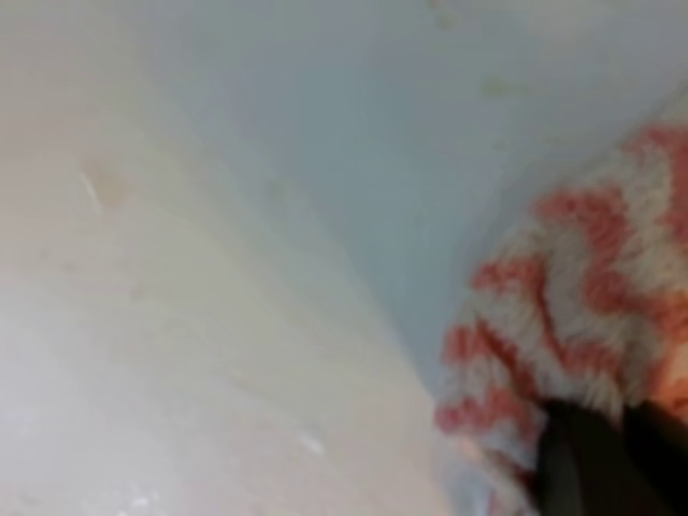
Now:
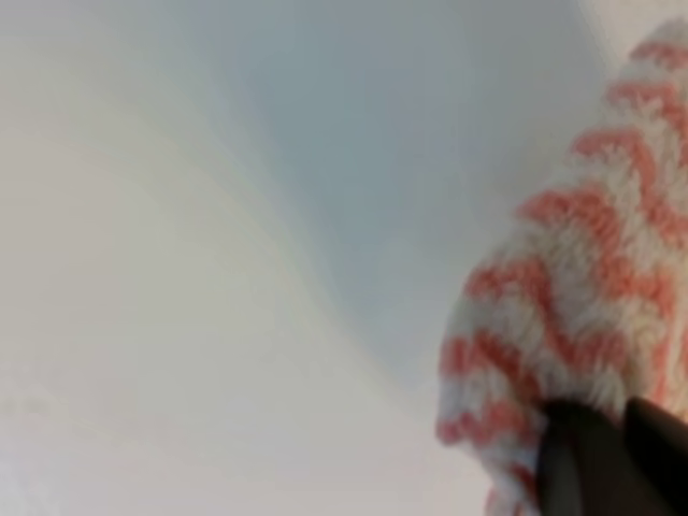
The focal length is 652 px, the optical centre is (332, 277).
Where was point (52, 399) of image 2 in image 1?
out of view
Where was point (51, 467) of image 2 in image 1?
out of view
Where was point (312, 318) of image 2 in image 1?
out of view
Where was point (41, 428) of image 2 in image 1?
out of view
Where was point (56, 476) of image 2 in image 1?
out of view
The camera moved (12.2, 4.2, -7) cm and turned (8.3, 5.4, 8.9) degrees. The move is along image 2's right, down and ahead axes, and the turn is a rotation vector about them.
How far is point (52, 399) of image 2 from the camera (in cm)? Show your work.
Match in image 1: out of view, so can't triangulate
Depth ≈ 19.4 cm
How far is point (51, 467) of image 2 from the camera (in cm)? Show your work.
Match in image 1: out of view, so can't triangulate
Depth ≈ 19.6 cm
